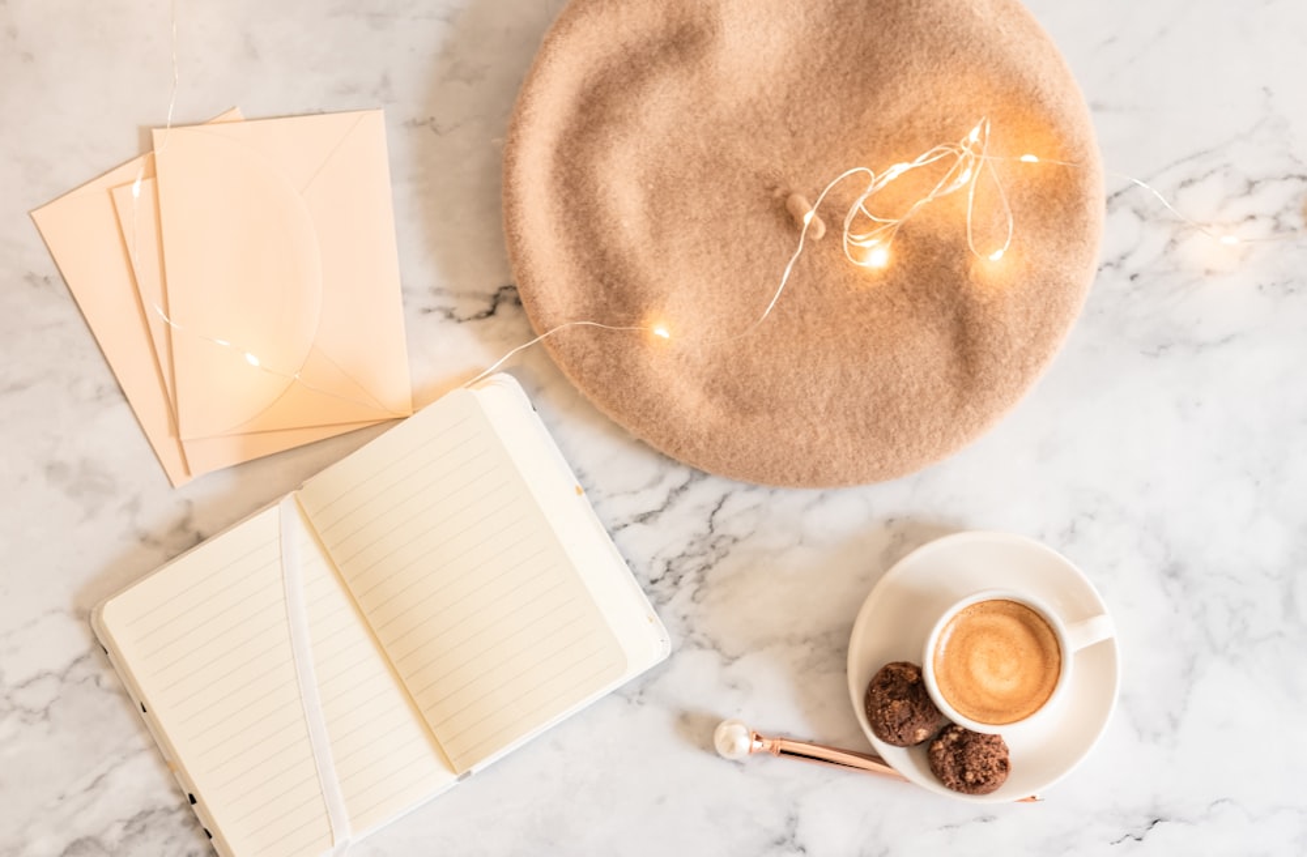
Prompt: Can I get the width of the lined notebook page located at (464, 579)?
Response: 9.9 cm

Prompt: How long do you think the white espresso cup located at (1003, 659) is?
Response: 8.1 cm

Prompt: Before the grasp: does the white saucer located at (963, 578) fit within a 8 cm grip aperture? True or false?
Response: False

Prompt: Not the length, the width: how wide is the cream envelope located at (128, 325)?
Response: 11.8 cm

